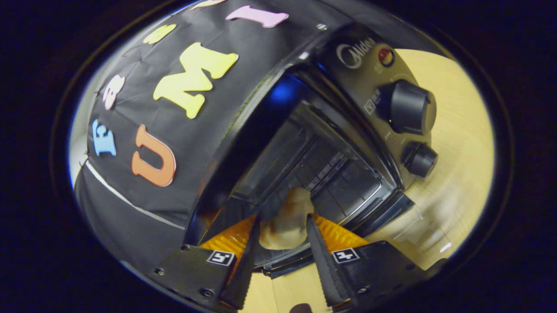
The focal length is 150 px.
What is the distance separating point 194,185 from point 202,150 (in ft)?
0.635

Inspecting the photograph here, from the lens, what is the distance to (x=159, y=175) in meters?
0.506

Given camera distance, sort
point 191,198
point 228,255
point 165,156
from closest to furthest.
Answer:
point 228,255
point 165,156
point 191,198

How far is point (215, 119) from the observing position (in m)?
0.501

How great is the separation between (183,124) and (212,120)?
0.140 m

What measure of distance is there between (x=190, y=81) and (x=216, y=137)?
0.311 m

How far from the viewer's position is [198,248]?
60 mm

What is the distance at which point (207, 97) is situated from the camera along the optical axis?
46.6cm

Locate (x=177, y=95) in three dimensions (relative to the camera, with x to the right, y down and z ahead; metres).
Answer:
(-0.427, -0.299, 0.436)

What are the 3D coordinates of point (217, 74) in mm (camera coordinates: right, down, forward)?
(-242, -373, 435)

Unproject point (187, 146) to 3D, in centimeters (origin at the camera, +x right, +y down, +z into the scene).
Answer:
(-38.8, -5.2, 51.5)

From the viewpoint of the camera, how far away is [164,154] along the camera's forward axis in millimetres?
497

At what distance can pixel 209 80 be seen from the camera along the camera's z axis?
0.442m

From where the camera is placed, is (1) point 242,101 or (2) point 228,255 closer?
(2) point 228,255

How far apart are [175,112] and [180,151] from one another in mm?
199

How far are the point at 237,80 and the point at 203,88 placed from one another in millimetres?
147

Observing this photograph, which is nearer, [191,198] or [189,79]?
[189,79]

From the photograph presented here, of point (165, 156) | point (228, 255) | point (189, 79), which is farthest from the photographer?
point (165, 156)

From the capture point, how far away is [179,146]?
50.8 centimetres

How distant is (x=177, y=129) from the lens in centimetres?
48.5

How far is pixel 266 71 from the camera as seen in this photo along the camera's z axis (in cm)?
45.2

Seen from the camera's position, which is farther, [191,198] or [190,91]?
[191,198]

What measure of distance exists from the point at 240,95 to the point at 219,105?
9.4cm
